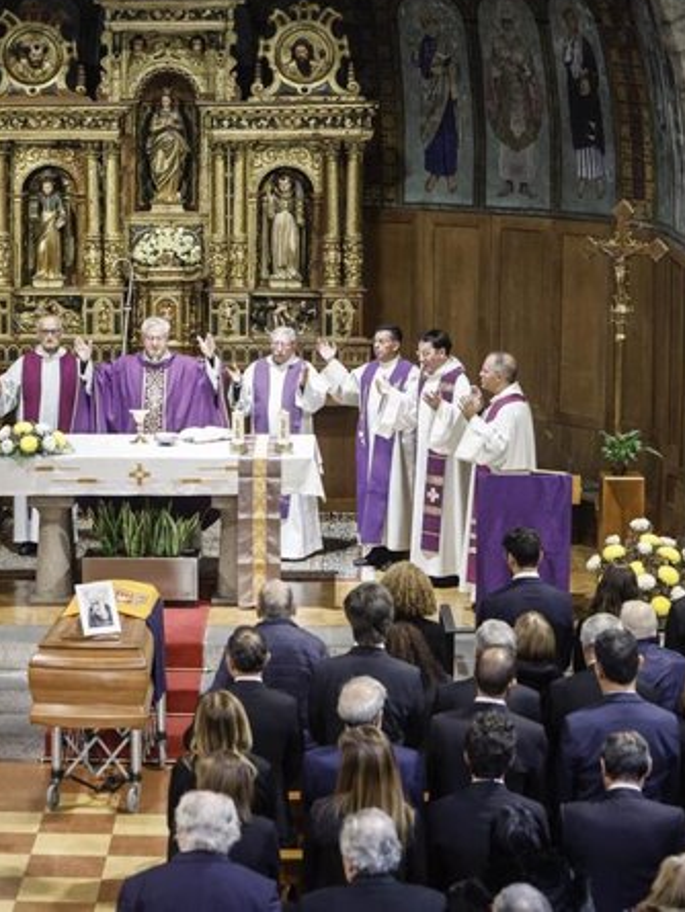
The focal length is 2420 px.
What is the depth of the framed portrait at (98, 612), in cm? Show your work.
Opposite edges: (93, 582), (103, 636)
Real size ~ 30.2 cm
Apparent size = sqrt((103 - 93)**2 + (636 - 582)**2) = 55 px
Depth = focal length * real size / apparent size = 2420 * 30.2 / 55 = 1328.8 cm
